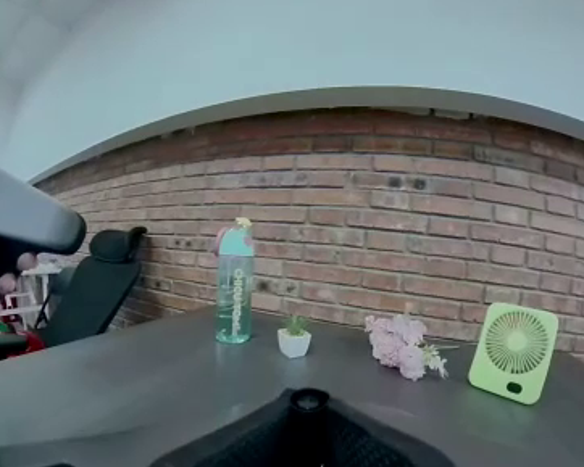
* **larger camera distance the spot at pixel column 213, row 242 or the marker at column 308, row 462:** spot at pixel column 213, row 242
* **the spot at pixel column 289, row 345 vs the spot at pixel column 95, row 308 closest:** spot at pixel column 289, row 345
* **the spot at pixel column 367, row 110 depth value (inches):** 29.2
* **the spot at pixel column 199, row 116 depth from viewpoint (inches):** 34.1
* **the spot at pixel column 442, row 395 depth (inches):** 11.7
